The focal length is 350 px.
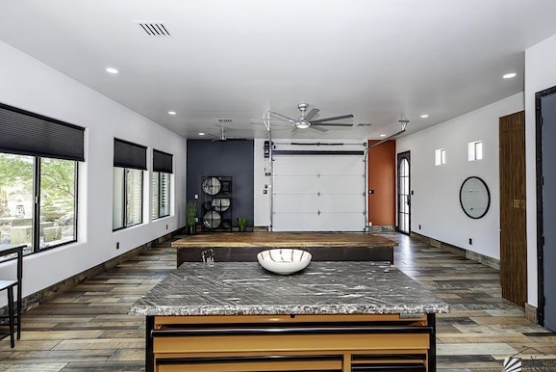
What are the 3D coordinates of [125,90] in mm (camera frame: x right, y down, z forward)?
(-2077, -1307, 4851)

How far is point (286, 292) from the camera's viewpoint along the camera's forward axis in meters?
1.73

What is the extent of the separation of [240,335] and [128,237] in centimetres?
523

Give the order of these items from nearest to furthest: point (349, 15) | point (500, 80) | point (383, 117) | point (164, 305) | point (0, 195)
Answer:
1. point (164, 305)
2. point (349, 15)
3. point (0, 195)
4. point (500, 80)
5. point (383, 117)

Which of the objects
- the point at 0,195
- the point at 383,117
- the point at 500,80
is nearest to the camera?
the point at 0,195

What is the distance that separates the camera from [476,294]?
425 cm

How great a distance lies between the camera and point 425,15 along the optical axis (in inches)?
104

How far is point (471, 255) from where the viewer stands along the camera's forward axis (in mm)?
6166

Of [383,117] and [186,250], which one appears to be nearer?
[186,250]

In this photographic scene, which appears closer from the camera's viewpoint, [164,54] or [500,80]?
[164,54]

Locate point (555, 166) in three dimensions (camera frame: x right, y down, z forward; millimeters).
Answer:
(2428, -172, 3026)

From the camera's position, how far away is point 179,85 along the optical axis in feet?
15.0

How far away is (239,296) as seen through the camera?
169 centimetres

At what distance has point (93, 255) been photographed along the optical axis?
16.6 ft

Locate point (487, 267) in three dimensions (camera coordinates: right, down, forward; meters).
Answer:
(3.35, 1.30, 5.59)

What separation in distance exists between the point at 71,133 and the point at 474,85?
517cm

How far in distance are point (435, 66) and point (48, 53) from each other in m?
4.01

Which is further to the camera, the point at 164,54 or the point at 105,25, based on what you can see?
the point at 164,54

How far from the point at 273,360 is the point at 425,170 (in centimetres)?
737

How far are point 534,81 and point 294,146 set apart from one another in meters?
6.57

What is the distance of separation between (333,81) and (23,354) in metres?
4.01

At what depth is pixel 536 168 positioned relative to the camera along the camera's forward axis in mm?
3268

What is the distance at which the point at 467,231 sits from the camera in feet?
20.8
